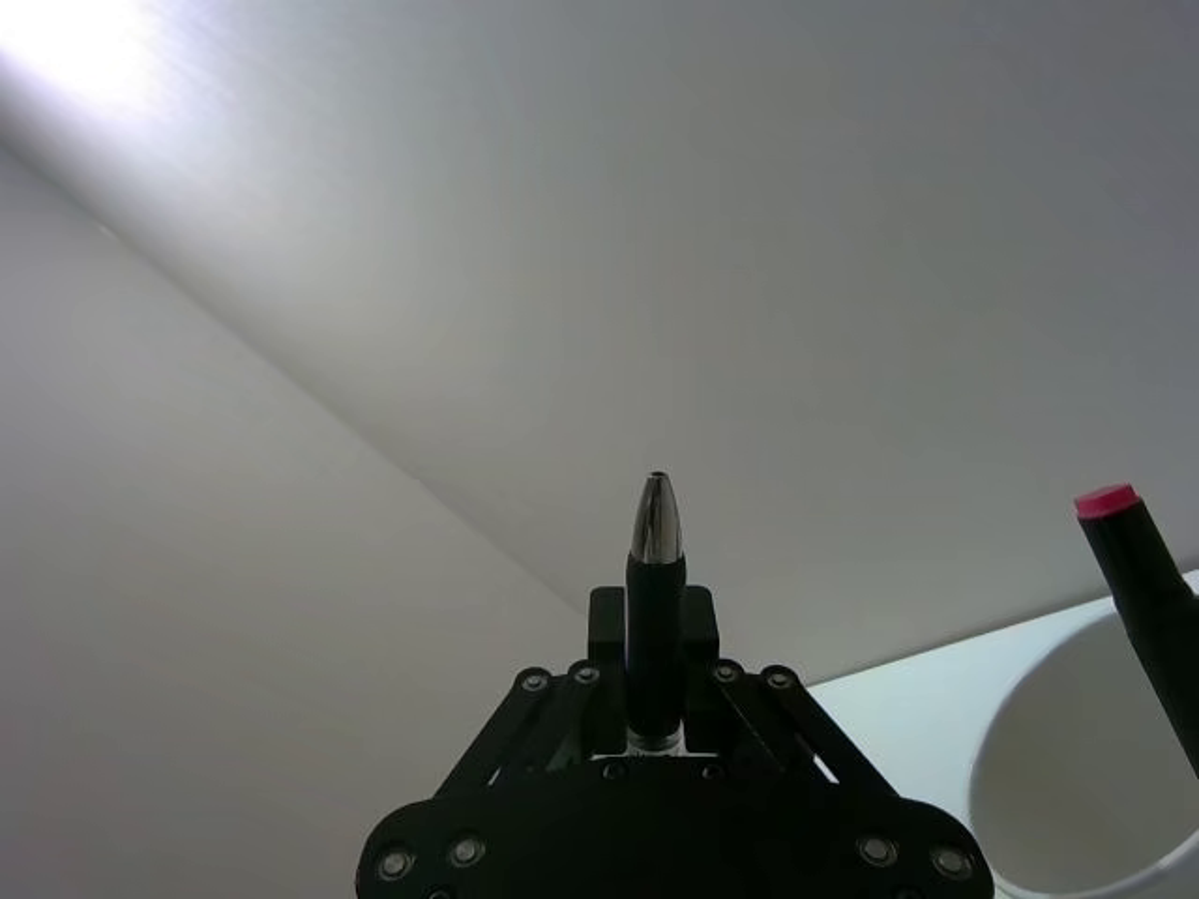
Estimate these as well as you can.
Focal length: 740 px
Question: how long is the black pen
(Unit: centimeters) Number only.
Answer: 5.4

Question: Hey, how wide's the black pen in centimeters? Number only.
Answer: 1.2

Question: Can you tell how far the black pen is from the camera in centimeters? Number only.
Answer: 14.8

